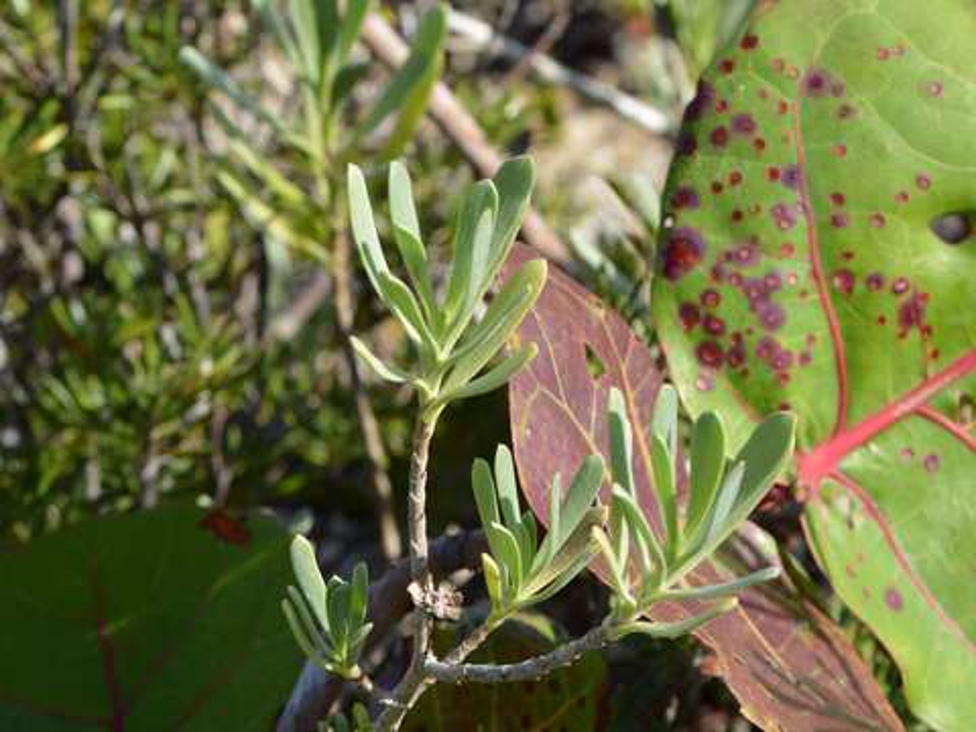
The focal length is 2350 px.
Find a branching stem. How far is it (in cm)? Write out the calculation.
Pixel: (519, 667)
Edge pixels: (436, 680), (611, 641)
Size in the image = √((611 - 436)² + (680 - 641)²) = 179 px
Physical size ≈ 3.9 cm
Distance = focal length · physical size / size in the image = 2350 · 3.9 / 179 = 51.2 cm
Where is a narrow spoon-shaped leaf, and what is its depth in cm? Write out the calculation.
Pixel: (704, 468)
Edge pixels: (692, 533), (714, 413)
Size in the image = √((714 - 692)² + (533 - 413)²) = 122 px
Physical size ≈ 2.6 cm
Distance = focal length · physical size / size in the image = 2350 · 2.6 / 122 = 50.1 cm
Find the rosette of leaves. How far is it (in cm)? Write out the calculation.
Pixel: (462, 291)
Edge pixels: (399, 163), (456, 399)
Size in the image = √((456 - 399)² + (399 - 163)²) = 243 px
Physical size ≈ 5.3 cm
Distance = focal length · physical size / size in the image = 2350 · 5.3 / 243 = 51.3 cm
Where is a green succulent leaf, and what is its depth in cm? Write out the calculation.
Pixel: (470, 253)
Edge pixels: (454, 332), (484, 181)
Size in the image = √((484 - 454)² + (332 - 181)²) = 154 px
Physical size ≈ 3.3 cm
Distance = focal length · physical size / size in the image = 2350 · 3.3 / 154 = 50.4 cm
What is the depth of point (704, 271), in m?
0.676
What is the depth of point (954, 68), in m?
0.674
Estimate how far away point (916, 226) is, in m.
0.679
